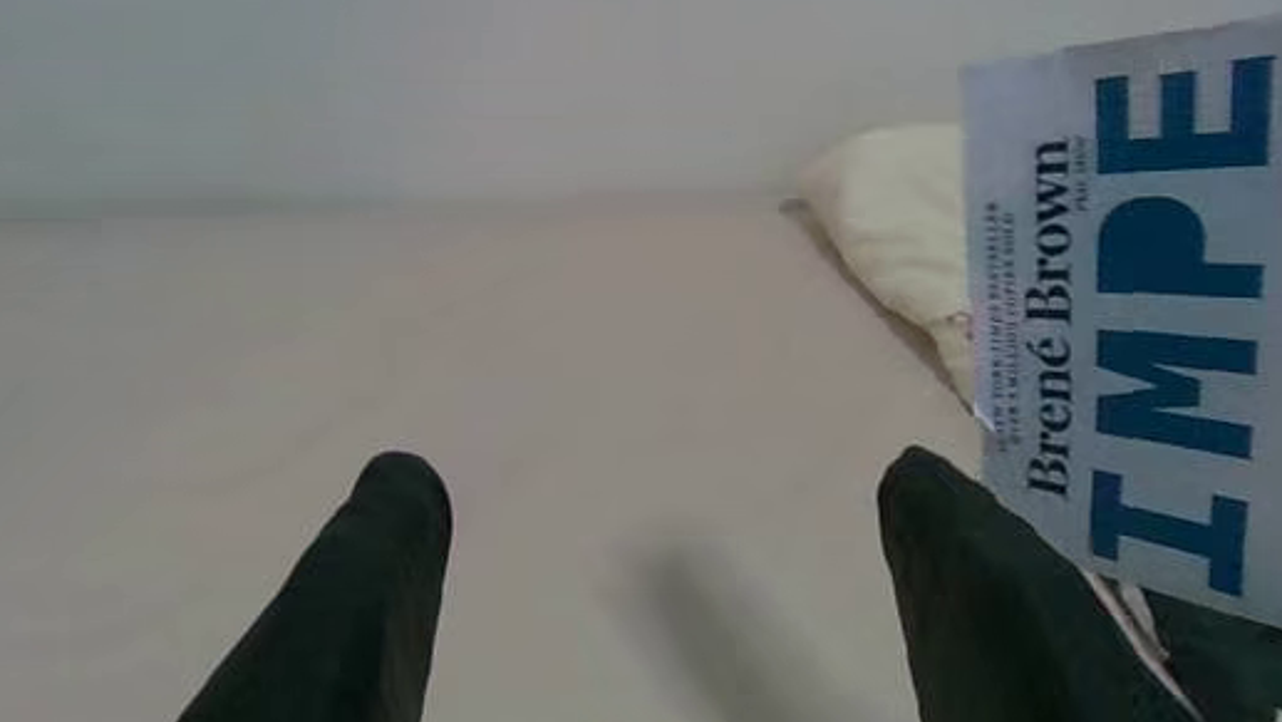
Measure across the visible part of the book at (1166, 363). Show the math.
Physical size ≈ 14.7 cm
Edges: (1166, 35), (1166, 591)
Size in pixels = 591 − 35 = 556 px
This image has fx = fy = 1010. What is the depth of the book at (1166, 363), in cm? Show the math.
Depth = focal length × physical size ÷ size in pixels = 1010 × 14.7 ÷ 556 = 26.7 cm
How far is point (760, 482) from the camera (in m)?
0.619
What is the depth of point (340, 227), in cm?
82.6
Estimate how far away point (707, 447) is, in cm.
64.5
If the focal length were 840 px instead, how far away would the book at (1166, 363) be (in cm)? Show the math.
Depth = focal length × physical size ÷ size in pixels = 840 × 14.7 ÷ 556 = 22.2 cm
